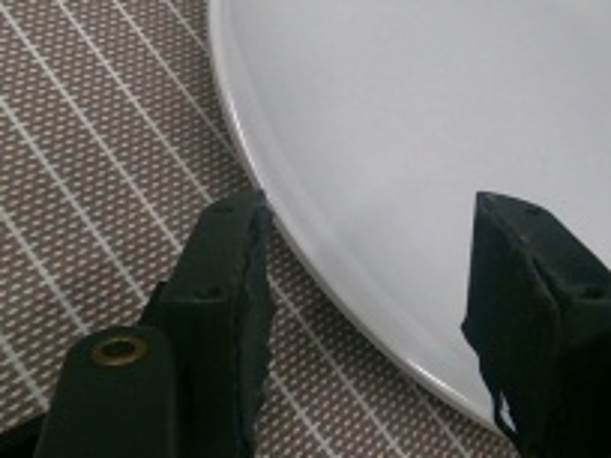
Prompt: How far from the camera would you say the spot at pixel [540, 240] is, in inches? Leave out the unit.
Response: 3.1

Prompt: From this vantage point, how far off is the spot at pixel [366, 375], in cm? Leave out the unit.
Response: 14.3

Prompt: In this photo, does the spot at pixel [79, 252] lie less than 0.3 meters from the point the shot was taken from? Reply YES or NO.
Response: YES

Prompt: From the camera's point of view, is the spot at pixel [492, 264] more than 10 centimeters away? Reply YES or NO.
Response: NO

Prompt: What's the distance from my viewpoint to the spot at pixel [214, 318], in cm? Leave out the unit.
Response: 7.1

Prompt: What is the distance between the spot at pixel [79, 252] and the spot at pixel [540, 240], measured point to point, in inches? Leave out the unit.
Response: 3.5

